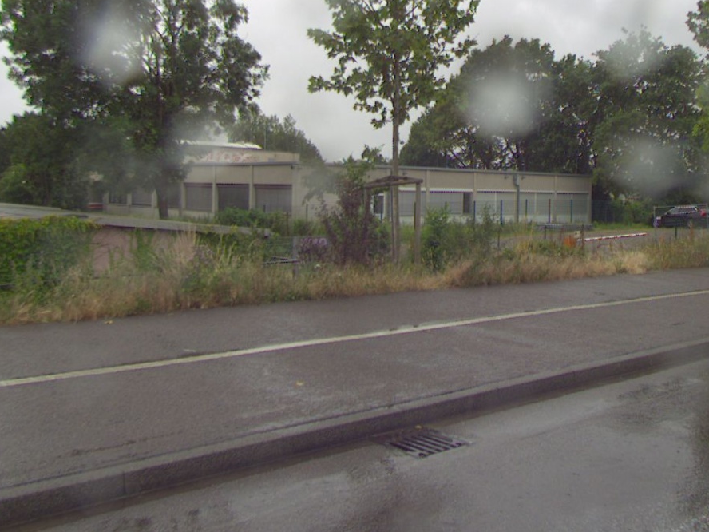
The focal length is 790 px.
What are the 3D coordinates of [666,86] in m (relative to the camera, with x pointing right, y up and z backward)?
(24.15, 13.32, -59.97)

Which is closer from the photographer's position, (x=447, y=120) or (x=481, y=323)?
(x=481, y=323)

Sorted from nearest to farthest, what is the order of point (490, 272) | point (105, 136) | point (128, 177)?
point (490, 272)
point (105, 136)
point (128, 177)

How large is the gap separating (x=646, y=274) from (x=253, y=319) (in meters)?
8.43

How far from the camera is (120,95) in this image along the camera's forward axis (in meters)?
33.2

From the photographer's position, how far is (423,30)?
12897 millimetres

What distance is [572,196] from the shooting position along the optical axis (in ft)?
210

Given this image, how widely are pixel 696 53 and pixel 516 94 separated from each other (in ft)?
53.2

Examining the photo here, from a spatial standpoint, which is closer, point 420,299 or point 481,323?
point 481,323

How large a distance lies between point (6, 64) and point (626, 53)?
4881 centimetres

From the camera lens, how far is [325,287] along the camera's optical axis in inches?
406

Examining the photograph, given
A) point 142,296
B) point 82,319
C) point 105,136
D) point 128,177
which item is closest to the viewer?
point 82,319

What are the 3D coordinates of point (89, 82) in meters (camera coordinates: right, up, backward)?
(-10.87, 7.21, -32.25)

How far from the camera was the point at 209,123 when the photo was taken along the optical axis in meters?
42.0

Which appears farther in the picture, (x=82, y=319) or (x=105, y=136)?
(x=105, y=136)

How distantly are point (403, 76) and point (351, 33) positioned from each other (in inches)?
97.3

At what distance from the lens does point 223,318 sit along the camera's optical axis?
840 cm

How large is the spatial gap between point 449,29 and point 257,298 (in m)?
5.43

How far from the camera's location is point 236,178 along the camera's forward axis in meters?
52.0

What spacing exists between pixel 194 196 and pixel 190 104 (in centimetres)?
1688

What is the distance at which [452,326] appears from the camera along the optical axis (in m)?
8.38

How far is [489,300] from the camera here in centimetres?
1026

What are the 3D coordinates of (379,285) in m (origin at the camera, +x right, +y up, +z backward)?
(0.34, -0.25, -10.89)
